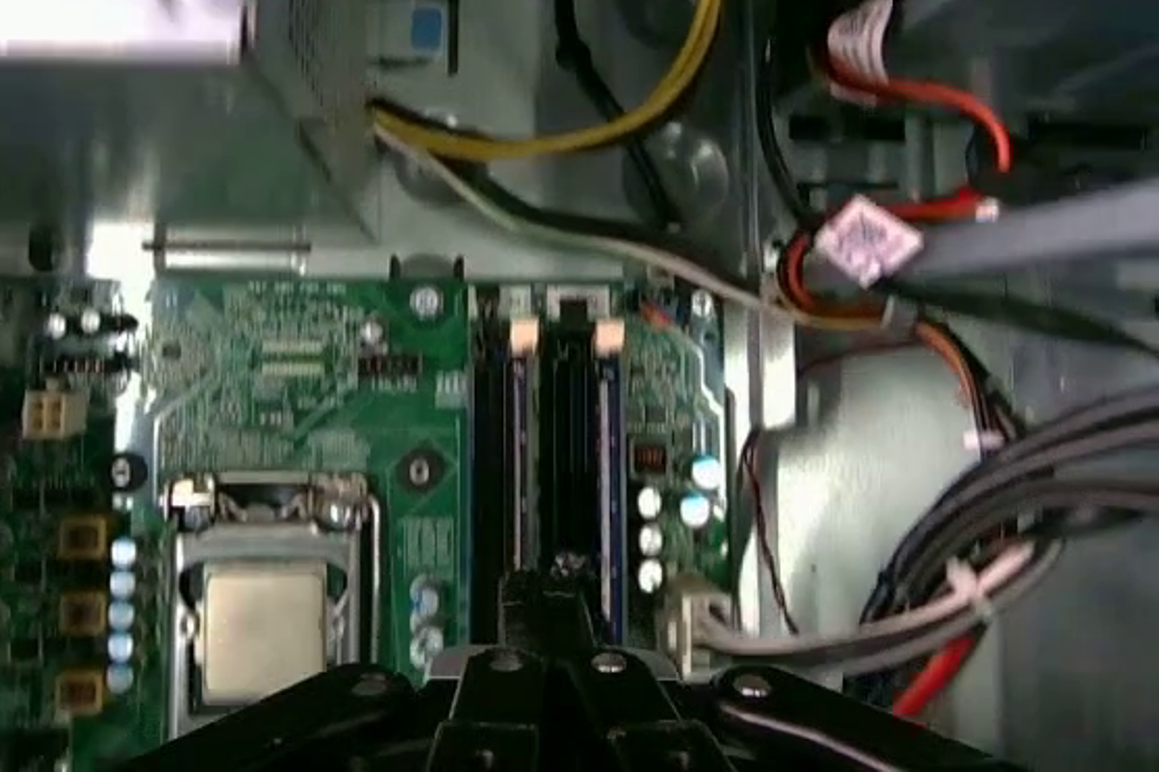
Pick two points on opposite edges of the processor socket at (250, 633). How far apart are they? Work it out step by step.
True size ≈ 3.0 cm
Edges: (200, 633), (323, 633)
Size in pixels = 323 - 200 = 123 px
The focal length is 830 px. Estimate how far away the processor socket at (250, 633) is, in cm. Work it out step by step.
Depth = focal length * true size / size in pixels = 830 * 3.0 / 123 = 20.2 cm
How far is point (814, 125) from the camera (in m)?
0.232
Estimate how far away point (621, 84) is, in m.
0.235
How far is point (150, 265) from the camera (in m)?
0.217
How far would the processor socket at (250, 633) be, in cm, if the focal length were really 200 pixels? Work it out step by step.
Depth = focal length * true size / size in pixels = 200 * 3.0 / 123 = 4.9 cm
